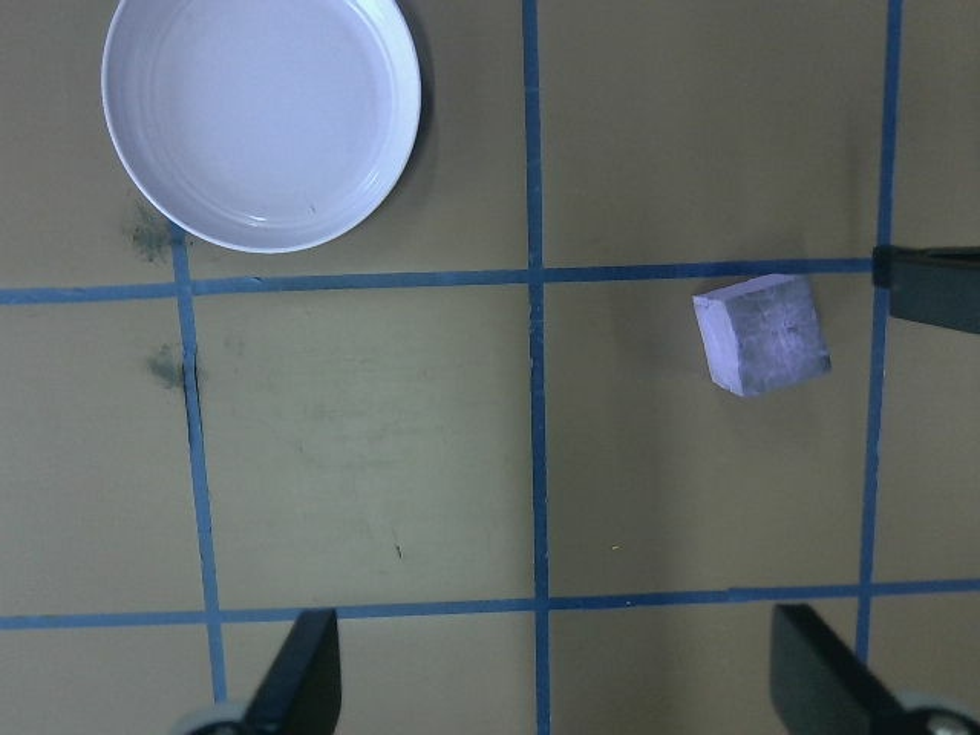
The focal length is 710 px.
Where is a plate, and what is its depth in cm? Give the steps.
Location: (264, 115)
Endpoints: (107, 126), (417, 126)
Apparent size = 417 - 107 = 310 px
Physical size ≈ 19.4 cm
Distance from the camera = focal length * physical size / apparent size = 710 * 19.4 / 310 = 44.4 cm
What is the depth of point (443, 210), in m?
0.481
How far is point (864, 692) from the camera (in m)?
0.111
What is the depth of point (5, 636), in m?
0.521
